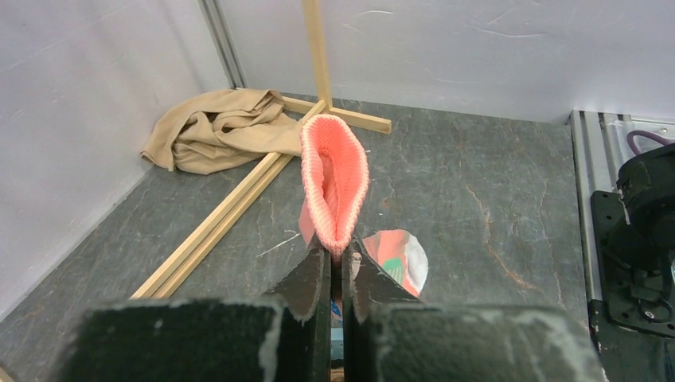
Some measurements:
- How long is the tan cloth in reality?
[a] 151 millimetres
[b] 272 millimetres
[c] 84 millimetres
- [b] 272 millimetres
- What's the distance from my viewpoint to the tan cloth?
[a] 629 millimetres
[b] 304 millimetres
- [a] 629 millimetres
